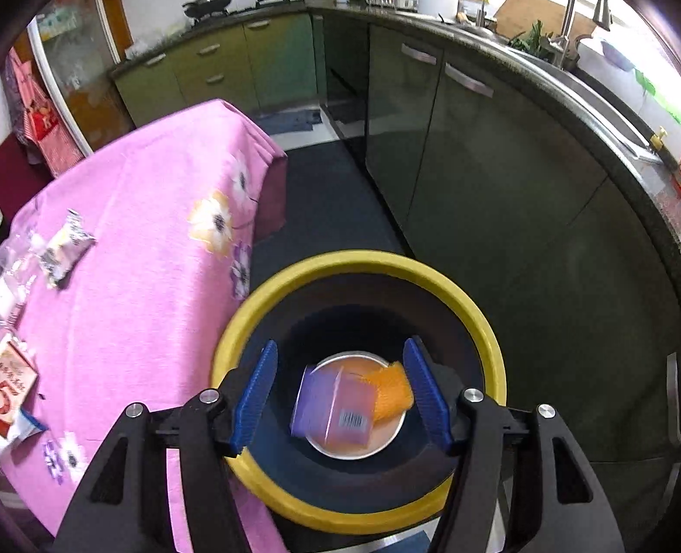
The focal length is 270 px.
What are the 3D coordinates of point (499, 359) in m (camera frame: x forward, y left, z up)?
(0.181, -0.128, -0.066)

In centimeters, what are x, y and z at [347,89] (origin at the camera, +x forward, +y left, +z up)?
(99.5, -3.2, 84.4)

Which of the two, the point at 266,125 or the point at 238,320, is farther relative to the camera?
the point at 266,125

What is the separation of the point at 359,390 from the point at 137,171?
37.7cm

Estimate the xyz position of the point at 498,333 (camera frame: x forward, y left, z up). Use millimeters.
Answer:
(523, -358, -129)

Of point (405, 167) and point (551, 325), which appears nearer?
point (551, 325)

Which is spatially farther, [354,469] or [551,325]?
[551,325]

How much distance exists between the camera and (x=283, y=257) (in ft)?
3.317

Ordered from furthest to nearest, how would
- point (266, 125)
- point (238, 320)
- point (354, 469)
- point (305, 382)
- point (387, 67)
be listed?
point (266, 125) → point (387, 67) → point (305, 382) → point (354, 469) → point (238, 320)

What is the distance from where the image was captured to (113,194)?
8.80 inches

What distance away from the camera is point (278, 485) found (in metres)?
0.153

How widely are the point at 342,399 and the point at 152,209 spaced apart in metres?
0.278

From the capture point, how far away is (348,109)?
1.067 metres

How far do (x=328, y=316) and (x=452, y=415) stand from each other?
0.203 m

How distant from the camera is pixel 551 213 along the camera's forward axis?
0.994ft

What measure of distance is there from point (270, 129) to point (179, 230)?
1.599 metres

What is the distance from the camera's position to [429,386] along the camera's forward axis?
8.3 centimetres

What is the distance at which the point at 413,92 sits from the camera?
54.8 centimetres

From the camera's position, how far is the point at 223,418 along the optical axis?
0.067 meters

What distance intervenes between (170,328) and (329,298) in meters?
0.144

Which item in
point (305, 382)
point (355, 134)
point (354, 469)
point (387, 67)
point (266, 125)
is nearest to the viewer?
point (354, 469)

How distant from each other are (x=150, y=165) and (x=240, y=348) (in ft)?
0.787

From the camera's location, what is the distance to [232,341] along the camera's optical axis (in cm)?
19.1
